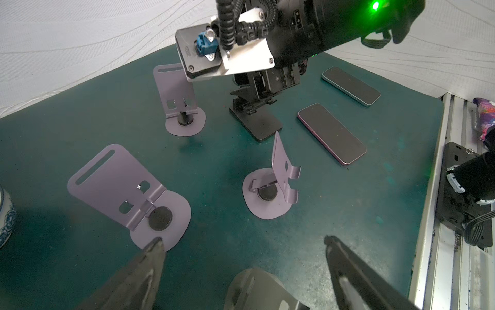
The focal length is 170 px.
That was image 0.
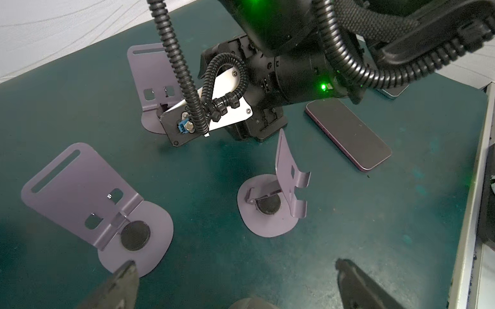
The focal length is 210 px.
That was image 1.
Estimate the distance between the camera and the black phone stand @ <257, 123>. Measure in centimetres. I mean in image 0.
37.3 cm
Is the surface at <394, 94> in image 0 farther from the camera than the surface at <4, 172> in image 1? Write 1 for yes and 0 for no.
1
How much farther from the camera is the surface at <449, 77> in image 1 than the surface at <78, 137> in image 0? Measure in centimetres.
20.3 cm
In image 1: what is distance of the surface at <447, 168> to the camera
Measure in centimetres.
36.3 cm
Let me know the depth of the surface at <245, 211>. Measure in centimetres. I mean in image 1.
28.8 cm
